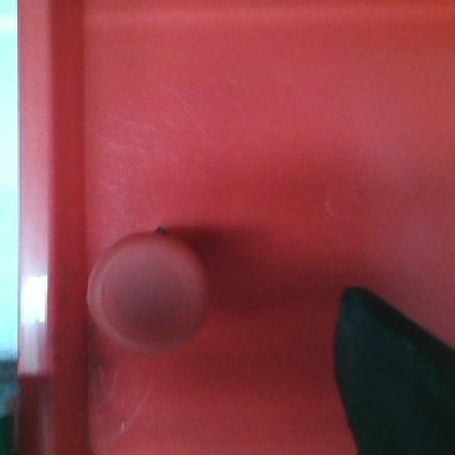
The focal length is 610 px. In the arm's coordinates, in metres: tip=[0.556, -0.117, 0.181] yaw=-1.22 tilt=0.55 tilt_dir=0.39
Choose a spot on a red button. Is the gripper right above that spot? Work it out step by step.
Red button: pixel (147, 290)
Where the gripper would land: (164, 323)
Offset right in the image ≈ -0.005 m
Offset up in the image ≈ 0.010 m
Image right, in the arm's axes = (cos(yaw), sin(yaw)) = (cos(-1.22), sin(-1.22)) = (0.344, -0.939)
Image up, in the arm's axes = (-sin(yaw), cos(yaw)) = (0.939, 0.344)
Move = offset right × image right + offset up × image up = -0.005 × (0.344, -0.939) + 0.010 × (0.939, 0.344) = (0.008, 0.008) m
Target = tip + move = (0.556, -0.117) + (0.008, 0.008) = (0.564, -0.109) m
Distance to move = √(0.008² + 0.008²) = 0.011 m
Lined up (within 0.02 m)? 0.011 < 0.02, so yes
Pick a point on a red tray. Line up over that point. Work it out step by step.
Red tray: pixel (311, 76)
Where the gripper would land: (164, 323)
Offset right in the image ≈ 0.068 m
Offset up in the image ≈ 0.103 m
Image right, in the arm's axes = (cos(yaw), sin(yaw)) = (cos(-1.22), sin(-1.22)) = (0.344, -0.939)
Image up, in the arm's axes = (-sin(yaw), cos(yaw)) = (0.939, 0.344)
Move = offset right × image right + offset up × image up = 0.068 × (0.344, -0.939) + 0.103 × (0.939, 0.344) = (0.120, -0.028) m
Target = tip + move = (0.556, -0.117) + (0.120, -0.028) = (0.676, -0.145) m
Distance to move = √(0.120² + (-0.028)²) = 0.123 m
Already lined up (within 0.02 m)? 0.123 ≥ 0.02, so no
